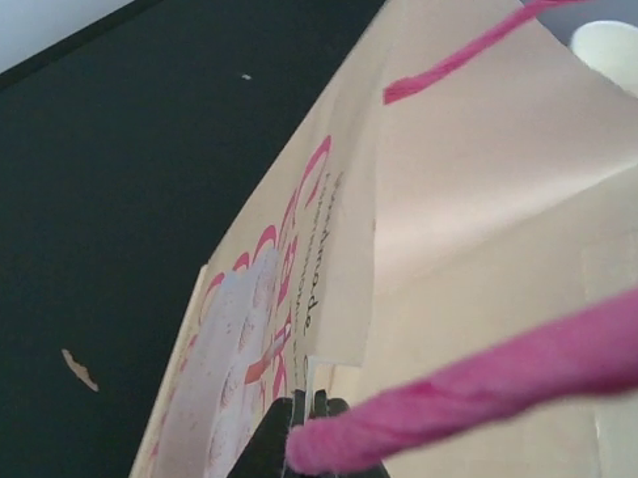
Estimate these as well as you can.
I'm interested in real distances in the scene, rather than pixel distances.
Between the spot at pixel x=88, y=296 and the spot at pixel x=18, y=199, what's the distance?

11.0 cm.

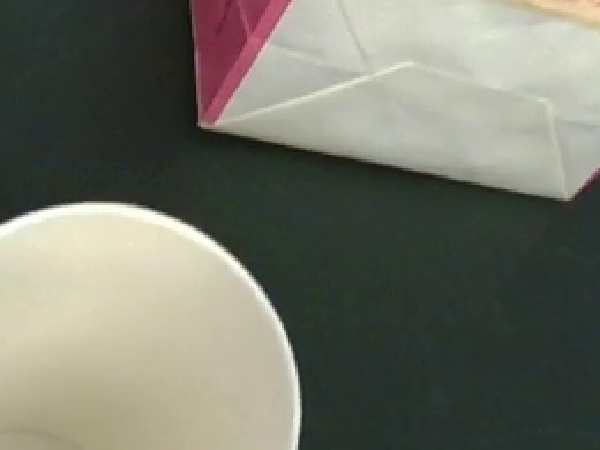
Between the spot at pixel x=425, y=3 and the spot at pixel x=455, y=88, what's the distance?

5.3 cm.

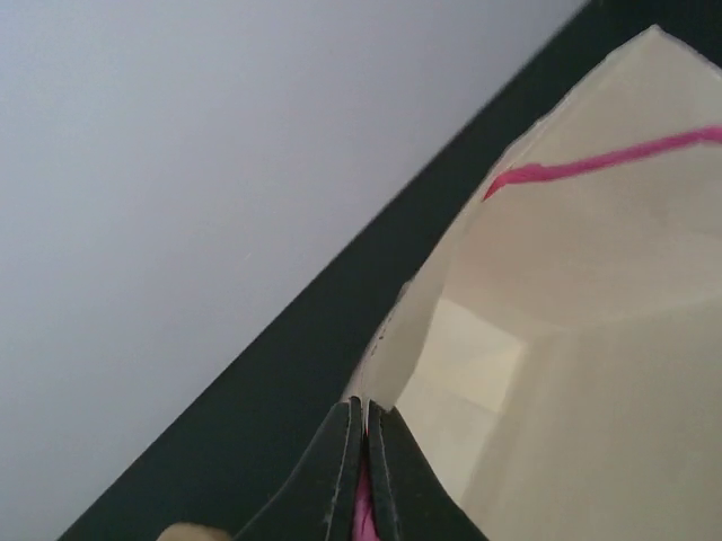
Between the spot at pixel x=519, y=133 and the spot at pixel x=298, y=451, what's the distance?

44.0 cm.

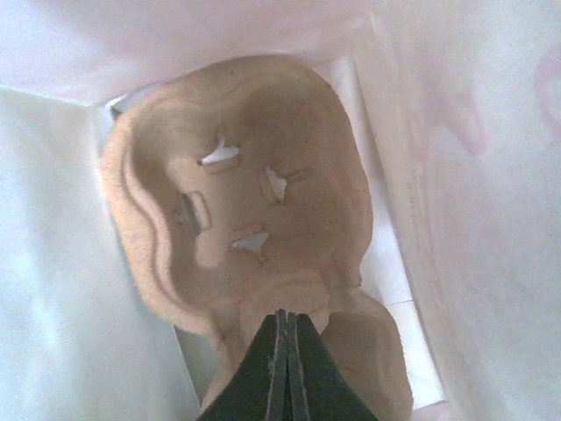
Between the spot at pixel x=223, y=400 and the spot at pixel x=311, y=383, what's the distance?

1.6 cm.

